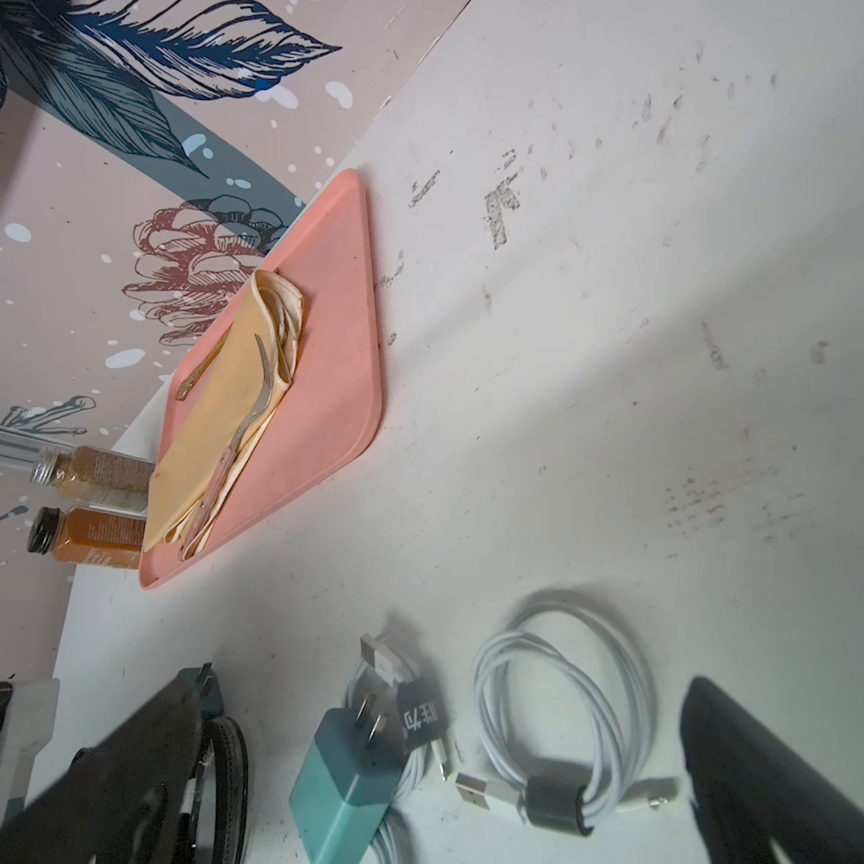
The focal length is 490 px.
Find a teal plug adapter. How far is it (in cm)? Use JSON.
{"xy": [350, 772], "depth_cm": 21.0}
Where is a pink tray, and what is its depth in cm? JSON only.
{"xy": [325, 421], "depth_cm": 36.0}
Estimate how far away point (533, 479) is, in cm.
22.8
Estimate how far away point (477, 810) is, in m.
0.205
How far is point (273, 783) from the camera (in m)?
0.295
